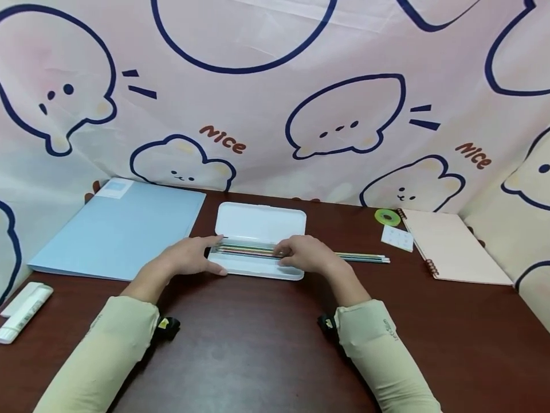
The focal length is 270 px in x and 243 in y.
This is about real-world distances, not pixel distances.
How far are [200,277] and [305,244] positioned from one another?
21.8cm

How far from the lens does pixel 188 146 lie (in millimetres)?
617

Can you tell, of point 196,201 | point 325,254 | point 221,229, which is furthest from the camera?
point 196,201

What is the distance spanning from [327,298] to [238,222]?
25.7cm

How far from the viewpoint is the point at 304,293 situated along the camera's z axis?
0.533m

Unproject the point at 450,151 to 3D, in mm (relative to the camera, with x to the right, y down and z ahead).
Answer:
(424, -148, 669)

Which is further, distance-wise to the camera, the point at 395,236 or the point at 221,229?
the point at 395,236

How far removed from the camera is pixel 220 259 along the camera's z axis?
0.559 metres

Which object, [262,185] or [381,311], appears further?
[262,185]

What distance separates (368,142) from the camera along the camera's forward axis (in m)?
0.675

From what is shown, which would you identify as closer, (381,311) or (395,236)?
(381,311)

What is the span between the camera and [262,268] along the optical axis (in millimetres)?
553

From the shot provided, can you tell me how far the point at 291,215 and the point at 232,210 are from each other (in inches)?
5.30

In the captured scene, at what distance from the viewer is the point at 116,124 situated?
60.2 cm

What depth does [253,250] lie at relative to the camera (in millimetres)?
600

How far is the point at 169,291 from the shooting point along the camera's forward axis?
0.504m

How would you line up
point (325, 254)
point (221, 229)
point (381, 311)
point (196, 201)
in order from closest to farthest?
point (381, 311)
point (325, 254)
point (221, 229)
point (196, 201)

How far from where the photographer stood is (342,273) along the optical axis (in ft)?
1.499

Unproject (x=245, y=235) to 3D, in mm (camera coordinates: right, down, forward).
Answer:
(-67, 73, 612)

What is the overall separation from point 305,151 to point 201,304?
0.442 m

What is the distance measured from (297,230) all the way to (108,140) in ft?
1.602

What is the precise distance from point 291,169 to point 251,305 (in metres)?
0.385

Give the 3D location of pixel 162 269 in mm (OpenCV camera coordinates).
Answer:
(-180, 113, 433)
